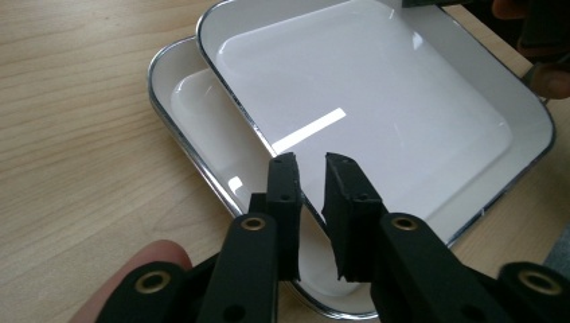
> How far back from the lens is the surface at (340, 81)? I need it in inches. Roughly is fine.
7 inches
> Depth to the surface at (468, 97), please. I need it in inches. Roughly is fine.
8 inches
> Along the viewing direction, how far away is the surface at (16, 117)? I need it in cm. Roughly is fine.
13 centimeters
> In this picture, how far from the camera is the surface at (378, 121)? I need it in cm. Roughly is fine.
18 centimeters
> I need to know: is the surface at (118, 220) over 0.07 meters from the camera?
yes
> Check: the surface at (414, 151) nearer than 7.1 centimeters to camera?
no
